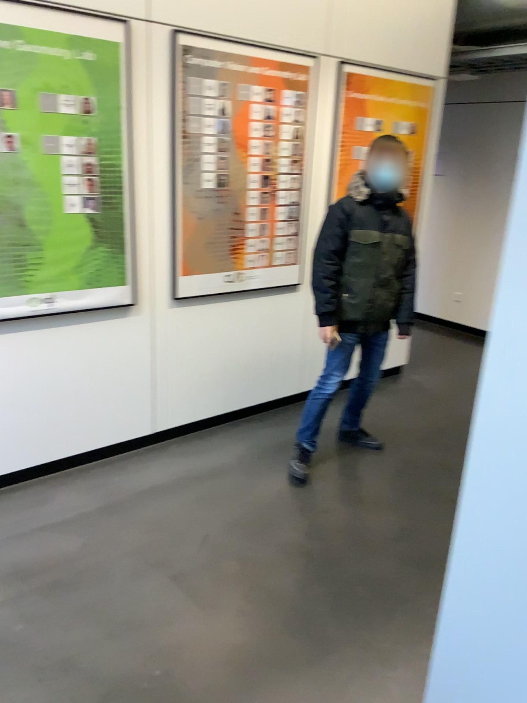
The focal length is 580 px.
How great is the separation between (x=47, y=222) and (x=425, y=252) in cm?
296

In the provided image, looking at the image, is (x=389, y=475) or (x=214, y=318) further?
(x=214, y=318)

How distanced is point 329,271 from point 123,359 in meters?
1.17

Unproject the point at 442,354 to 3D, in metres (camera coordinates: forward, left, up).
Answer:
(5.00, -1.54, -0.09)

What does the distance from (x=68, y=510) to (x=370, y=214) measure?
2.02m

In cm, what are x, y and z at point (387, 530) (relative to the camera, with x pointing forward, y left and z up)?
(266, -57, -85)

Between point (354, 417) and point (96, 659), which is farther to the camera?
point (354, 417)

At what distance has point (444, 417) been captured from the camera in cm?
386

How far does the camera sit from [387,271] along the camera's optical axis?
9.64ft

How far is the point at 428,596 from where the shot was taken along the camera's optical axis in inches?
90.9

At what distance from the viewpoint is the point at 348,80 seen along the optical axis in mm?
3502

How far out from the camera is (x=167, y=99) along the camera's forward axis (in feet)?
9.28

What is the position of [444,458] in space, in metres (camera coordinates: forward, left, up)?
(3.35, -1.05, -0.66)

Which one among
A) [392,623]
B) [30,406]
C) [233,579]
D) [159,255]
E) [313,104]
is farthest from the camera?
[313,104]

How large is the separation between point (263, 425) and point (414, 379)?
1452 mm

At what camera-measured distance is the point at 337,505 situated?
284 centimetres

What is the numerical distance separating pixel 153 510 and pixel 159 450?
59 cm

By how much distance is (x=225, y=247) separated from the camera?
129 inches

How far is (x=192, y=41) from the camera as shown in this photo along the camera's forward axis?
2.79 metres

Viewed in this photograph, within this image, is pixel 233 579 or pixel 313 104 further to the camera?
pixel 313 104

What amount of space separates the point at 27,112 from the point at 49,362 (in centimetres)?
113

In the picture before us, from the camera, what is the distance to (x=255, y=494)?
9.55 ft

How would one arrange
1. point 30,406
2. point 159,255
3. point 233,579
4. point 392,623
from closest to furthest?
point 392,623 < point 233,579 < point 30,406 < point 159,255
